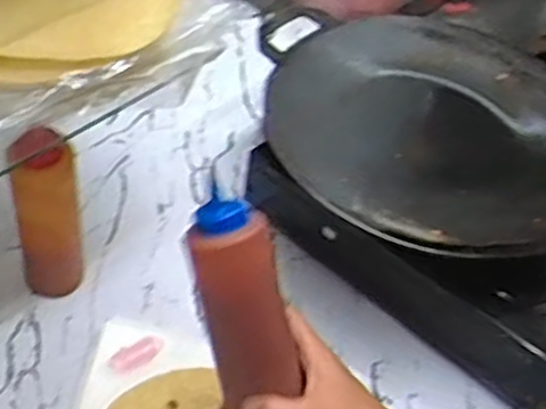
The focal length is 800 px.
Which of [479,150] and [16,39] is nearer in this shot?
[16,39]

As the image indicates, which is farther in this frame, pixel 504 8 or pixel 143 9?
pixel 504 8

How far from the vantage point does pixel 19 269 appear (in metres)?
0.776

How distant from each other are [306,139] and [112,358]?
0.270m

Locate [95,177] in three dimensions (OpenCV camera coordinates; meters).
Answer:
(-0.200, -0.031, 0.886)

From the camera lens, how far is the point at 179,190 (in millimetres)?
878

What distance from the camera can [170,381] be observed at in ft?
2.360

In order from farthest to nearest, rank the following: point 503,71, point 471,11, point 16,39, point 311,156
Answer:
1. point 471,11
2. point 503,71
3. point 311,156
4. point 16,39

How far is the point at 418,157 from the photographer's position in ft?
2.503

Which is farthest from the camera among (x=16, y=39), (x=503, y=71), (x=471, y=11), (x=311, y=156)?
(x=471, y=11)

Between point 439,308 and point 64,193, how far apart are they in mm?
352

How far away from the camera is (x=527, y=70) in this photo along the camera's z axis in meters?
0.876

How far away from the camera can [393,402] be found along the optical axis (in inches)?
29.22

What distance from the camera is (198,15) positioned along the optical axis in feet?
1.997

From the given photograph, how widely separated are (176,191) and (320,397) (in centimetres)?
36.7

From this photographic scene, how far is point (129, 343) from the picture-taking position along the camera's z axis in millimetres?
733

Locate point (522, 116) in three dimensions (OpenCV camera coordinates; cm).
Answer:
(23.7, -8.4, 79.1)

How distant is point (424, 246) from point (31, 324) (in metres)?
0.369

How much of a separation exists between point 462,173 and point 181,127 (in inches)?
13.54

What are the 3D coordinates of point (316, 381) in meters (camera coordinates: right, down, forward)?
(0.031, 0.127, 0.585)

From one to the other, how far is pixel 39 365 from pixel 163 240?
7.28 inches

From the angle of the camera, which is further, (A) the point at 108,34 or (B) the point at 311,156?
(B) the point at 311,156

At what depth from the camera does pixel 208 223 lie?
1.843 feet
